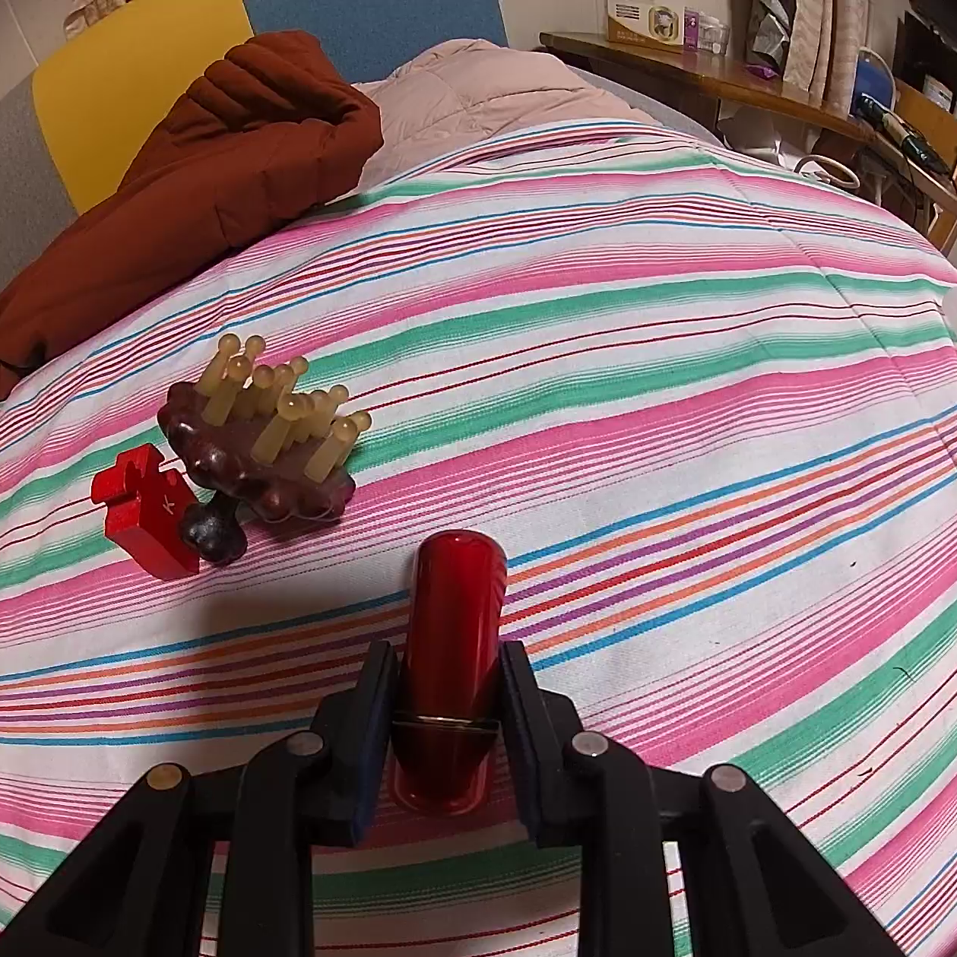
(1) Compared to 50 mm, is the red cylinder at column 445, row 729 wider? Yes or no?
Solution: No
(2) From where this photo was taken, how far away is the red cylinder at column 445, row 729 (millimetres)? Digits only.
Solution: 99
(3) the striped bedsheet at column 638, row 355 or the red block at column 144, row 499 nearer to camera
Solution: red block
(4) What distance separates the red cylinder at column 445, row 729 from the striped bedsheet at column 638, row 355 (millimetres)? Digits only.
Solution: 148
